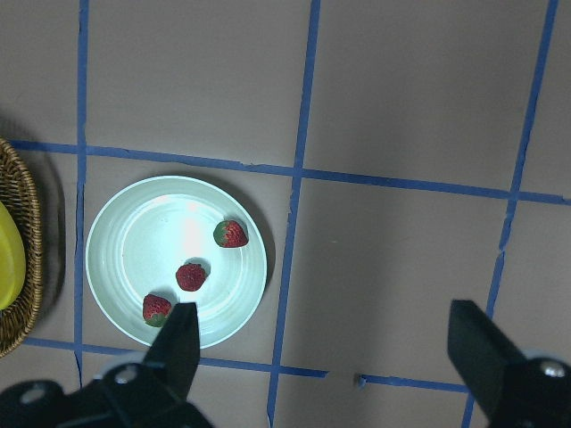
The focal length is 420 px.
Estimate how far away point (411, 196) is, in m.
0.458
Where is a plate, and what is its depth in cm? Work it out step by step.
Position in the image: (143, 250)
Opposite edges: (86, 254), (267, 268)
Size in pixels = √((267 - 86)² + (268 - 254)²) = 182 px
Real size ≈ 19.8 cm
Distance = focal length × real size / size in pixels = 420 × 19.8 / 182 = 45.7 cm
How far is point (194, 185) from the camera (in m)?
0.443
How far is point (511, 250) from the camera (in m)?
0.467
